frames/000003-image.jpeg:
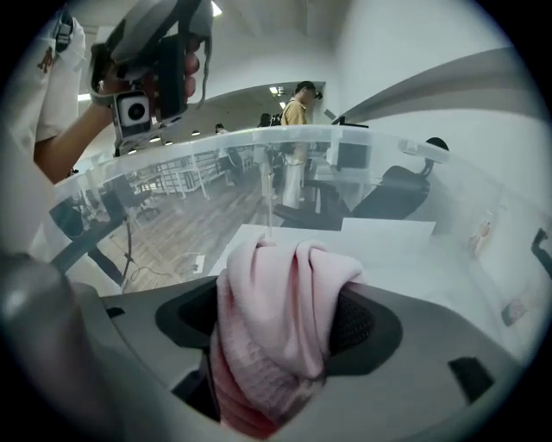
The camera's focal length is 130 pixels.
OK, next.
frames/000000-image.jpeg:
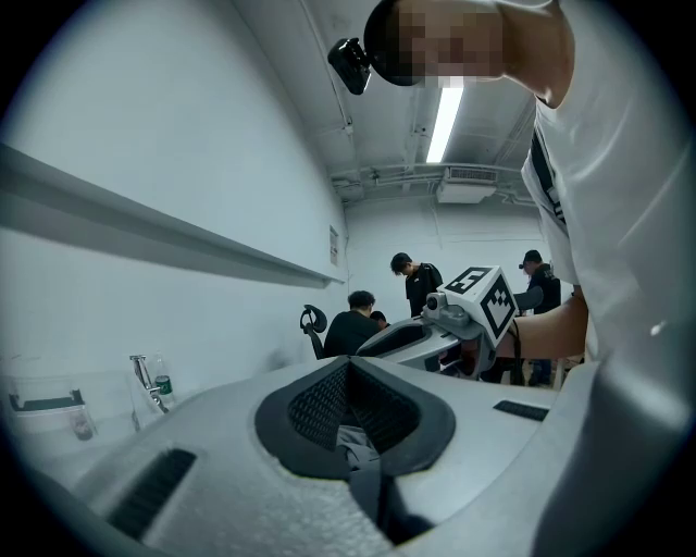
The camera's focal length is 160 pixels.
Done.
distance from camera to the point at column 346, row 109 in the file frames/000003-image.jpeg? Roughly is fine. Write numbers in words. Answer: One hundred thirty-four centimetres
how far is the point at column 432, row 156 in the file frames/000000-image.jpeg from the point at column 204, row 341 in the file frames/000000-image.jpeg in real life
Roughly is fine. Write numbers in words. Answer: Two hundred sixty-five centimetres
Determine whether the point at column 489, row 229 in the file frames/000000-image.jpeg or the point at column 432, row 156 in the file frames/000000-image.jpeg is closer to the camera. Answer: The point at column 432, row 156 in the file frames/000000-image.jpeg
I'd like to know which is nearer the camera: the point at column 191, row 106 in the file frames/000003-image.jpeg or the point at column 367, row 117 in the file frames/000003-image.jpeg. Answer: The point at column 367, row 117 in the file frames/000003-image.jpeg
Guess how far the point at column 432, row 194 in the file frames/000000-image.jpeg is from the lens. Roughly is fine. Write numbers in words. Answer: Two hundred seventy-nine centimetres
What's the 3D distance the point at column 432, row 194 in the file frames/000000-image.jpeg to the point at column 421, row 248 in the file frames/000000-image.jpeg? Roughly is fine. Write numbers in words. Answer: One hundred fifteen centimetres
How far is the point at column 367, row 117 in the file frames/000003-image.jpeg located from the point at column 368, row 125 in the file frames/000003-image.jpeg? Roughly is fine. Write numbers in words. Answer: Ten centimetres
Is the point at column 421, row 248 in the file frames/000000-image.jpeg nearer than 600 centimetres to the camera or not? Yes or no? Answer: Yes
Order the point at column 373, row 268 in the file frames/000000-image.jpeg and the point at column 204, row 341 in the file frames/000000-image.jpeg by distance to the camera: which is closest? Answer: The point at column 204, row 341 in the file frames/000000-image.jpeg
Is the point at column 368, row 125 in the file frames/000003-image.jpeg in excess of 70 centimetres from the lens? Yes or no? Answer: Yes
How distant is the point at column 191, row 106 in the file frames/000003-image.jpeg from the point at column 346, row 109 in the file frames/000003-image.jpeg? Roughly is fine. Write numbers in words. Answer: Three hundred twenty-five centimetres
